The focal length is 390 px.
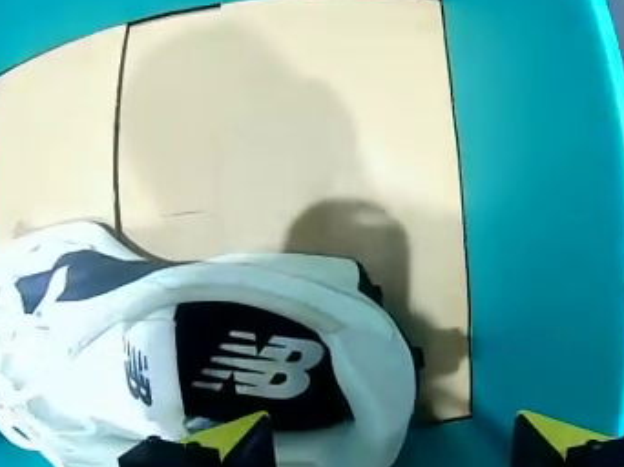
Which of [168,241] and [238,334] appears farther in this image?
[168,241]

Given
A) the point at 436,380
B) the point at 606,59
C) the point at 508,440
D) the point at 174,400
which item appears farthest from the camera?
the point at 436,380

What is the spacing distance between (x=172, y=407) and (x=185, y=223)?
0.389ft

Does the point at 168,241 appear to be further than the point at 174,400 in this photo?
Yes

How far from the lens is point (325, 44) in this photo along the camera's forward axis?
220 millimetres

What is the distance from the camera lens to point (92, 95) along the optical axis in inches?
8.61

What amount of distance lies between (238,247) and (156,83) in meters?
0.119

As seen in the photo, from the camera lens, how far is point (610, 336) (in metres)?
0.093

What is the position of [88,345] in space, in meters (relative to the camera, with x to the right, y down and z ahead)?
(-0.087, 0.038, 0.125)

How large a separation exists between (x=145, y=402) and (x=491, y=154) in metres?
0.190

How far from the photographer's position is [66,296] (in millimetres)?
130

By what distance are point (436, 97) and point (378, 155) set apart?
0.176 ft

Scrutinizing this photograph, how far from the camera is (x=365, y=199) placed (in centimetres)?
21.9

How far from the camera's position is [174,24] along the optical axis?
0.720ft

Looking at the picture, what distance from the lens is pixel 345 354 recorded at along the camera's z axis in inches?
4.73

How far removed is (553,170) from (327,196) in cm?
12.5

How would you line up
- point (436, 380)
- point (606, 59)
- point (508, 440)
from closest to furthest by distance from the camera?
point (606, 59)
point (508, 440)
point (436, 380)

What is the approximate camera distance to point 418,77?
0.721 ft

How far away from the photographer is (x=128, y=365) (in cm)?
12.5

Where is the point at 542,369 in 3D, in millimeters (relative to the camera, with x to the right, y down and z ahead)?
(96, 57, 135)

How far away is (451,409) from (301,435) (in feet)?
0.414

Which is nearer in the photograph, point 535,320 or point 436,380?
point 535,320

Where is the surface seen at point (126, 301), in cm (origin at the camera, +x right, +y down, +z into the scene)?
(-6.5, 2.1, 12.2)
